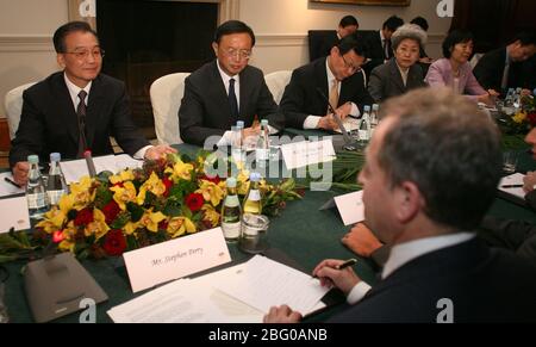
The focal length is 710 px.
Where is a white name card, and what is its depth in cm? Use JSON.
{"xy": [175, 259], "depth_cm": 133.4}
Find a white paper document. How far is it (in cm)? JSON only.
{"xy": [188, 303], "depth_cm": 126.3}
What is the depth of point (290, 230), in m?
1.514
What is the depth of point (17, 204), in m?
1.498
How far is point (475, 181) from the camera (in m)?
1.090
